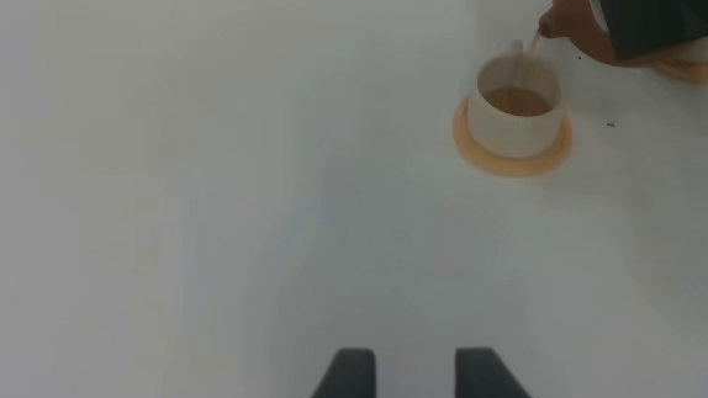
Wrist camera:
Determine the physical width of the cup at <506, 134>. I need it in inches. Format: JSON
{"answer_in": 1.9}
